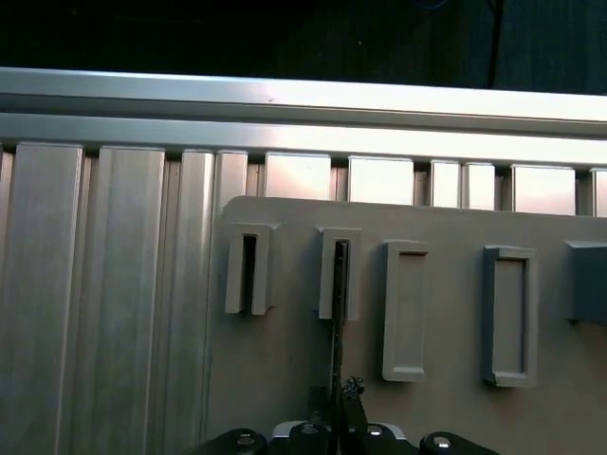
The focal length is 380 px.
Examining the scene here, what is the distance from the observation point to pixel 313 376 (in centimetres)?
16.6

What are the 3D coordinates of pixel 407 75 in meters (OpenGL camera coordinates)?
(0.277, 0.416, -0.988)

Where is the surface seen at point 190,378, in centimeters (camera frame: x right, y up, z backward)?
(-5.1, -6.6, -17.0)

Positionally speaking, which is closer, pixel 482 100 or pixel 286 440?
pixel 286 440

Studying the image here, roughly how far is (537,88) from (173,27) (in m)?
0.989

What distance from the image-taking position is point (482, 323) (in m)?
0.167

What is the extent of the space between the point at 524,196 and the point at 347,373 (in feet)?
0.385

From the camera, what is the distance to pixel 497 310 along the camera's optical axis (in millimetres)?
160

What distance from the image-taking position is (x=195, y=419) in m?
0.169

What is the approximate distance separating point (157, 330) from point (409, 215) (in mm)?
125

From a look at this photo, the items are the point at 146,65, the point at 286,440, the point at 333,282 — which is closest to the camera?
the point at 286,440

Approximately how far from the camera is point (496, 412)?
0.549 ft

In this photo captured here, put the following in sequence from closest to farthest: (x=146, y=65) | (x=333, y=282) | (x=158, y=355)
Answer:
(x=333, y=282) → (x=158, y=355) → (x=146, y=65)

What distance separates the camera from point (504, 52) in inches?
39.66

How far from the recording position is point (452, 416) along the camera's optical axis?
0.548 ft

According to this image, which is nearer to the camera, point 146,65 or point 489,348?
point 489,348

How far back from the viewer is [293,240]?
0.168 m

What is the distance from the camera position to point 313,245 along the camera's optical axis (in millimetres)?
168

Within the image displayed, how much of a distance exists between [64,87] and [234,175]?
0.293ft

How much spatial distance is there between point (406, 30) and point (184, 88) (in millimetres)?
1003

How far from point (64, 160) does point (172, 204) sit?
5.4cm

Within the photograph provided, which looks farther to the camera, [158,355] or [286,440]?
[158,355]

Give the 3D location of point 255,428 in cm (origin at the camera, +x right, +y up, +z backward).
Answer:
(-2.1, -8.7, -16.5)
